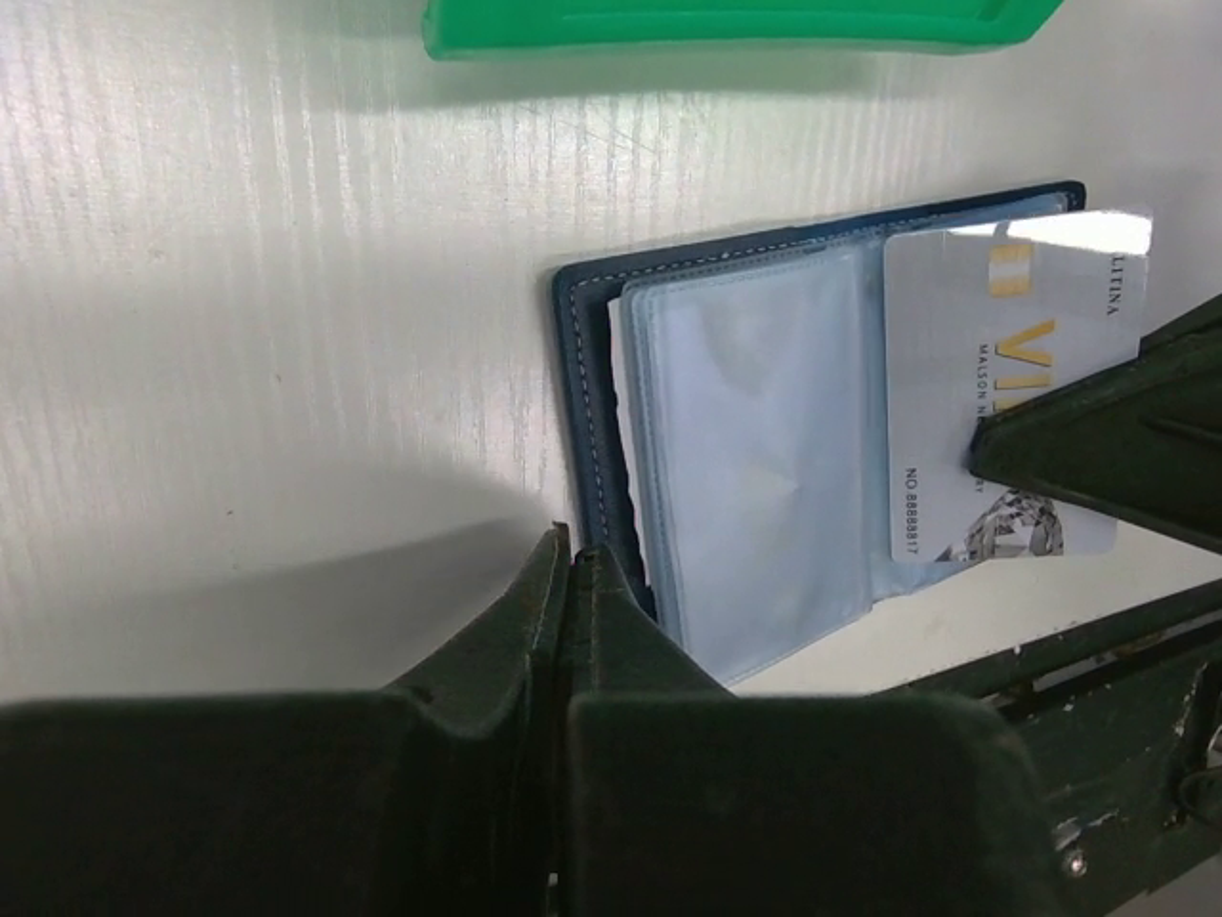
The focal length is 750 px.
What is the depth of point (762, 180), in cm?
16.1
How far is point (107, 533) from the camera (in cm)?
12.0
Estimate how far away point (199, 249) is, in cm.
11.6
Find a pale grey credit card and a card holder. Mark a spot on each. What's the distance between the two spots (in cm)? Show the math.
Pale grey credit card: pixel (1012, 310), depth ≈ 16.9 cm
Card holder: pixel (842, 247), depth ≈ 16.8 cm
Gap across the image ≈ 4.2 cm
Depth gap = 16.9 - 16.8 = 0.1 cm
Total distance = √(gap across the image² + depth gap²) = √(4.2² + 0.1²) = 4.2 cm
